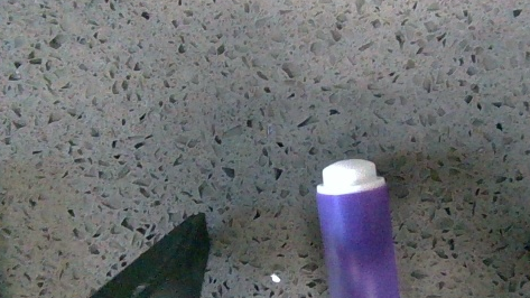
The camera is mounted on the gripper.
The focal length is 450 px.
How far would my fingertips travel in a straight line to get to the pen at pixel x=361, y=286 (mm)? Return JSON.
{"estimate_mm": 13}
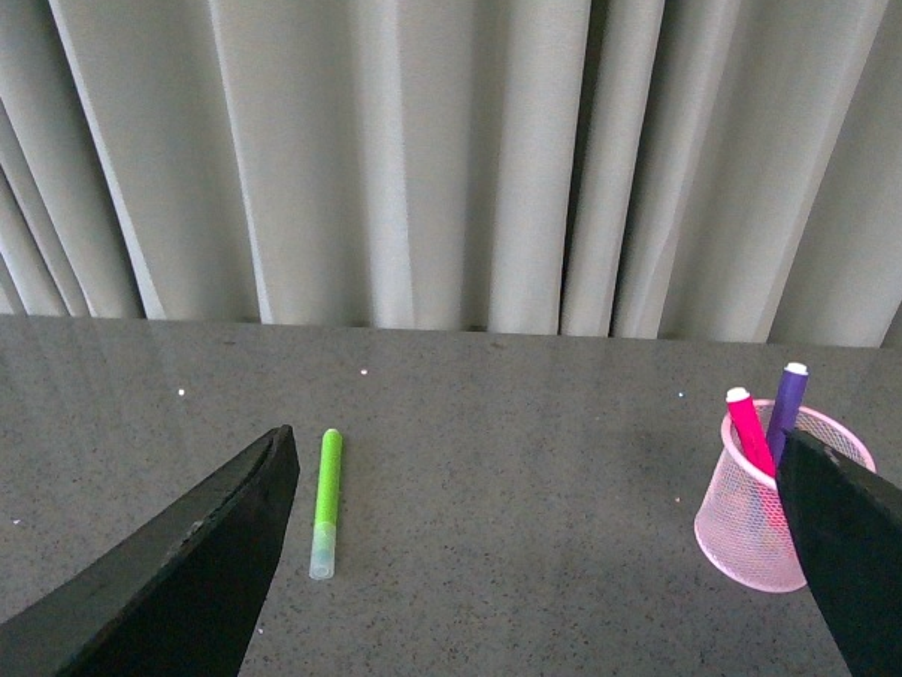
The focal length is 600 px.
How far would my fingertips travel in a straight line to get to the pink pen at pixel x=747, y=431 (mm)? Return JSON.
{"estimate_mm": 309}
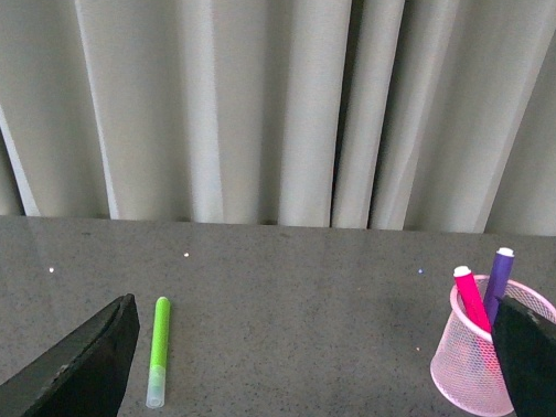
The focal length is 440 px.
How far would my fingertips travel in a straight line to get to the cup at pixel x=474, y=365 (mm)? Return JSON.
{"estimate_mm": 335}
